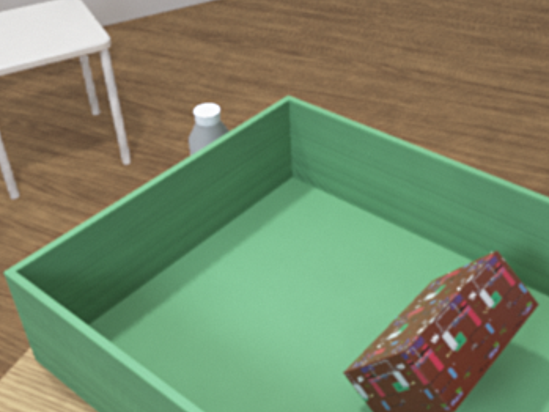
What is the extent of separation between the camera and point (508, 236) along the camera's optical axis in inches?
31.15

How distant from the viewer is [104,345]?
62.1 centimetres

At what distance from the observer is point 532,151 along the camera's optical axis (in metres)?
2.54

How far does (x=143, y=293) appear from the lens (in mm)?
834

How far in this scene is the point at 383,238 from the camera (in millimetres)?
884

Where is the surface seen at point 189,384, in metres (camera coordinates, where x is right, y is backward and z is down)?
(-0.082, -0.732, 0.171)

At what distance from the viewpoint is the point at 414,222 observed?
87.7 centimetres

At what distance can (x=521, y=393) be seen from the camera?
70.1 cm

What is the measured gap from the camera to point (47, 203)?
2452 millimetres

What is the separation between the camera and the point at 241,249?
882 mm
